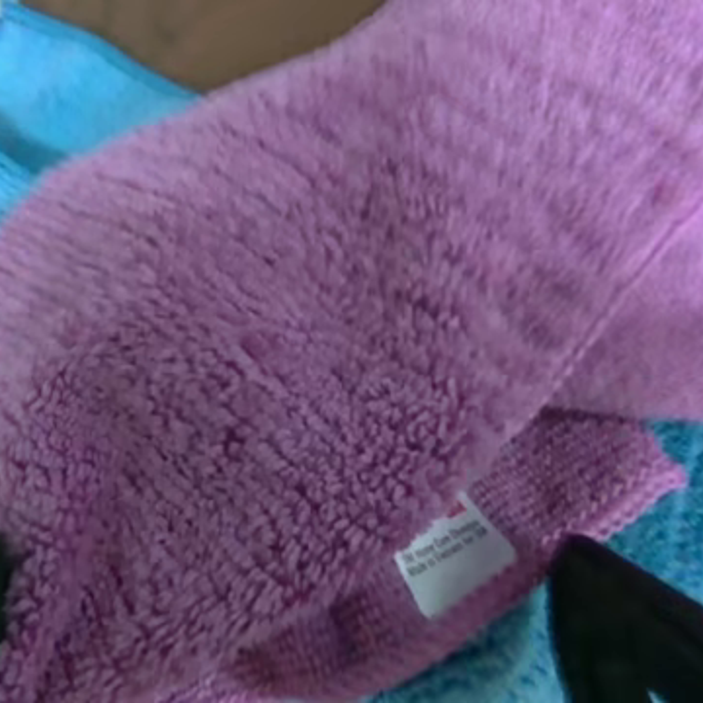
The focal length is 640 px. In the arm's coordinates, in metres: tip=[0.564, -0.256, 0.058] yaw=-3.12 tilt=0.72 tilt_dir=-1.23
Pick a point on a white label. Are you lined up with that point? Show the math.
White label: pixel (459, 553)
Spot straight below the gripper: (272, 581)
Offset right in the picture: about 0.028 m
Offset up in the picture: about 0.003 m
Picture right, in the arm's axes = (cos(yaw), sin(yaw)) = (cos(-3.12), sin(-3.12)) = (-1.000, -0.022)
Picture up, in the arm's axes = (-sin(yaw), cos(yaw)) = (0.022, -1.000)
Move = offset right * picture right + offset up * picture up = 0.028 * (-1.000, -0.022) + 0.003 * (0.022, -1.000) = (-0.028, -0.004) m
Goal = tip + move = (0.564, -0.256) + (-0.028, -0.004) = (0.536, -0.260) m
Length of the move = sqrt((-0.028)^2 + (-0.004)^2) = 0.028 m
Lined up (within 0.02 m)? 0.028 >= 0.02, so no
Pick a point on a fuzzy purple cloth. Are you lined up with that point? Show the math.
Fuzzy purple cloth: pixel (311, 311)
Spot straight below the gripper: (272, 581)
Offset right in the picture: about 0.008 m
Offset up in the picture: about 0.039 m
Picture right, in the arm's axes = (cos(yaw), sin(yaw)) = (cos(-3.12), sin(-3.12)) = (-1.000, -0.022)
Picture up, in the arm's axes = (-sin(yaw), cos(yaw)) = (0.022, -1.000)
Move = offset right * picture right + offset up * picture up = 0.008 * (-1.000, -0.022) + 0.039 * (0.022, -1.000) = (-0.007, -0.039) m
Goal = tip + move = (0.564, -0.256) + (-0.007, -0.039) = (0.557, -0.295) m
Length of the move = sqrt((-0.007)^2 + (-0.039)^2) = 0.040 m
Lined up (within 0.02 m)? 0.040 >= 0.02, so no
